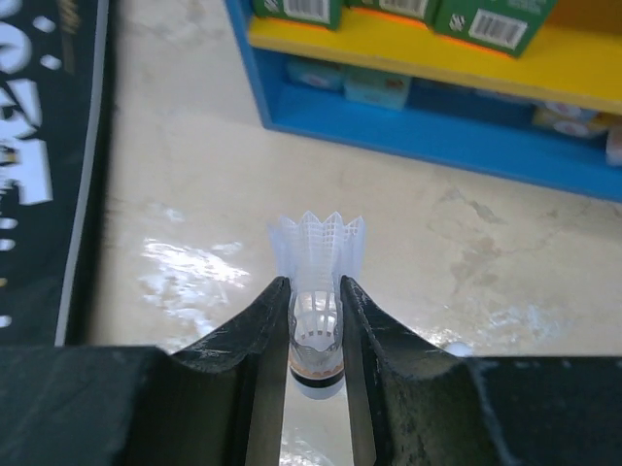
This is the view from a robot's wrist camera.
Is the point at x=314, y=315 nearer to the point the photo was taken from than the point at x=592, y=208?
Answer: Yes
What distance separates the shuttlecock at pixel x=318, y=282 from the camera?
Answer: 5.8 inches
Would the point at x=267, y=278 be more than 7 inches from the camera in this shot?
Answer: Yes
Quick one: depth of the point at x=482, y=250?
Answer: 15.6 inches
Along the viewing direction, how far away is the point at x=152, y=295?
Answer: 15.6 inches
Range to the point at x=512, y=104?
Answer: 17.0 inches
What distance is the point at x=216, y=161 from the camera at?
Answer: 17.3 inches
